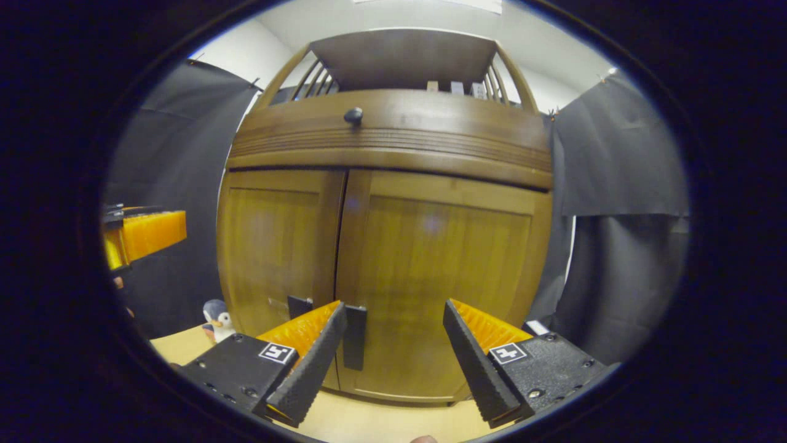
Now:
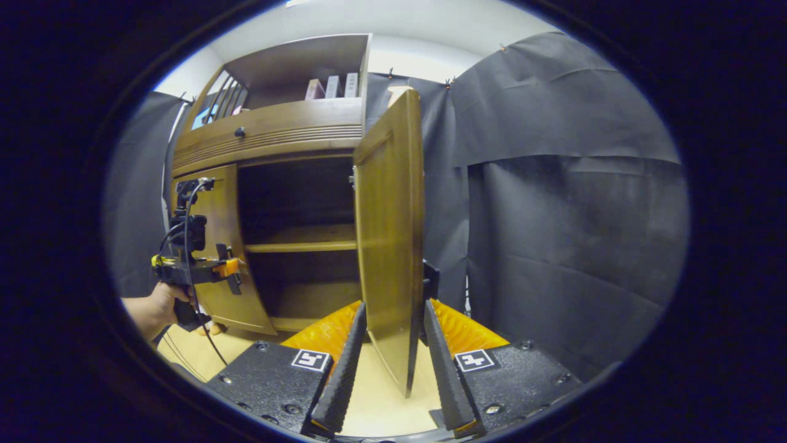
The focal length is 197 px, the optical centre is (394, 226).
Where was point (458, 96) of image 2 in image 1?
[566, 132]
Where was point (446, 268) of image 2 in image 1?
hidden
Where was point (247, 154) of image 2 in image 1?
[362, 157]
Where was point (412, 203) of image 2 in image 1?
moved
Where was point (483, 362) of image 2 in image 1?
on the gripper
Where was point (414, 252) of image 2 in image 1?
moved
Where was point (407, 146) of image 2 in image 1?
moved
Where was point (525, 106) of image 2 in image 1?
[640, 155]
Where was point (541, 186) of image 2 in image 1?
[651, 249]
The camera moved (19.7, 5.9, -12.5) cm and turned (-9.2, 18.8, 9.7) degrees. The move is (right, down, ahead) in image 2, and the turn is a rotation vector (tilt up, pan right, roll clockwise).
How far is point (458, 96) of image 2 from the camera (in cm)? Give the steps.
Same point in image 1: (566, 132)
Lens distortion: too large to triangulate
Depth ≈ 89.9 cm
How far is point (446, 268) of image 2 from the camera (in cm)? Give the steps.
Same point in image 1: hidden, so can't triangulate
Depth ≈ 116.8 cm
